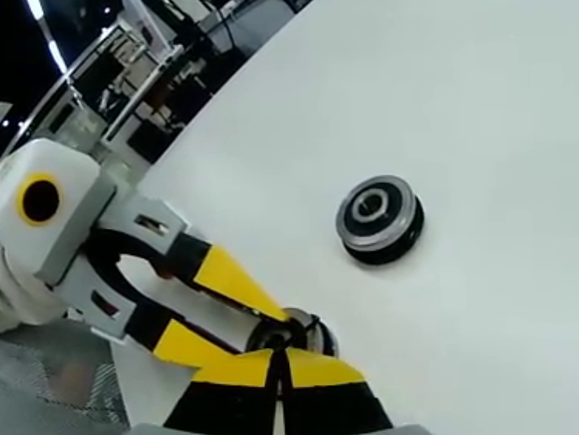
Query: How far does the camera sit from the spot at <415, 409> (cm)? Roughly is fine.
Result: I'd estimate 10 centimetres.
Query: Of the spot at <81, 304> and the spot at <384, 133>, which lies nearer to the camera?
Result: Looks like the spot at <81, 304>.
Query: I'd like to know the distance between the spot at <181, 222> and the spot at <384, 133>. In cm, please. Roughly is fine.
Result: The distance is about 14 centimetres.
